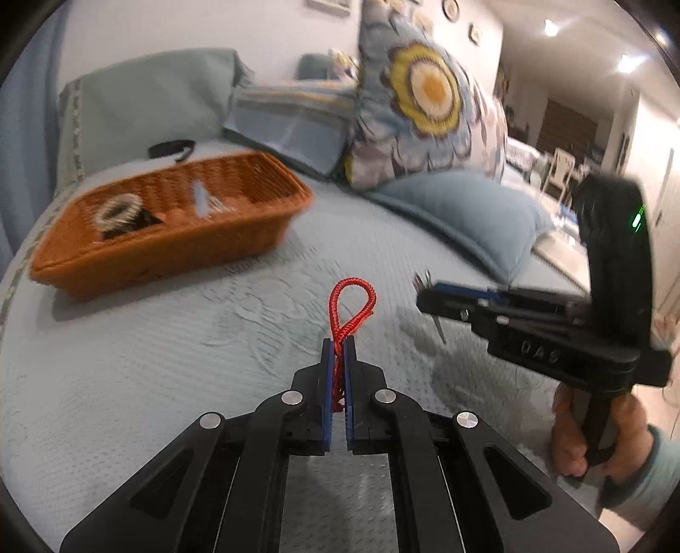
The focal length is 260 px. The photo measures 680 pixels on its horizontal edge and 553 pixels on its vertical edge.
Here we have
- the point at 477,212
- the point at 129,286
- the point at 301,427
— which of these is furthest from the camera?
the point at 477,212

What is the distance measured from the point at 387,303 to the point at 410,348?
4.8 centimetres

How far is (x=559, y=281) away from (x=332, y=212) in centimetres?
43.0

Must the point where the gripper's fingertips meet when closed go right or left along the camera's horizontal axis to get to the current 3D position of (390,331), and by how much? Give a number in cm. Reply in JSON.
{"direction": "right", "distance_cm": 3.9}

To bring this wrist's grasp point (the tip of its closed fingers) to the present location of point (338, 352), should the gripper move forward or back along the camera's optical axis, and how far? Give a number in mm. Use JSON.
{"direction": "back", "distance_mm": 19}

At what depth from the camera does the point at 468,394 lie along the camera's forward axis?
157mm

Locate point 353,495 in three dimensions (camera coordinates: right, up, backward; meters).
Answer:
(0.007, -0.111, -0.102)

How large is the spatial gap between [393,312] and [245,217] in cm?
14.0

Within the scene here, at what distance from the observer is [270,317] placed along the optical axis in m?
0.189

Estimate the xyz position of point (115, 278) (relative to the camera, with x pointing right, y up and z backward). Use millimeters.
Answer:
(-194, 3, -165)

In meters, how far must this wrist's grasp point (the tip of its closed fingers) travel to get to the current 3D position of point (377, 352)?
0.057

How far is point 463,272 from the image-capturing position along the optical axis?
0.998ft

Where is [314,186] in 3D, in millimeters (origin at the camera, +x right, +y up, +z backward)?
(-45, 171, -447)

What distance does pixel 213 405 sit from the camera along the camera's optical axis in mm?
130

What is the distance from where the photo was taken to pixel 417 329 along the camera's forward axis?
20.1 centimetres

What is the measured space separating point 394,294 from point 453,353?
7.6cm

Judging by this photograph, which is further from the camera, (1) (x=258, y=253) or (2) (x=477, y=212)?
(2) (x=477, y=212)

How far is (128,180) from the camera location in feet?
0.772

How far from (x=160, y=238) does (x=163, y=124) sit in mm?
930

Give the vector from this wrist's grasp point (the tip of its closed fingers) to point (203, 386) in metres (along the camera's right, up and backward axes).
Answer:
(-0.084, -0.030, -0.007)

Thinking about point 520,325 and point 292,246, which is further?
point 292,246

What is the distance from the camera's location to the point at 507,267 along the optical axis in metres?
0.301

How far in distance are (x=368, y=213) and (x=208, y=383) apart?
31.8 centimetres

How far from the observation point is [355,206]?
392 mm

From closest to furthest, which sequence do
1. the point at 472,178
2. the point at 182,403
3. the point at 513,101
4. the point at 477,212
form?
the point at 182,403
the point at 477,212
the point at 472,178
the point at 513,101

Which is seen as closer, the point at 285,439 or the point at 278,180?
the point at 285,439

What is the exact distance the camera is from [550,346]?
0.081 meters
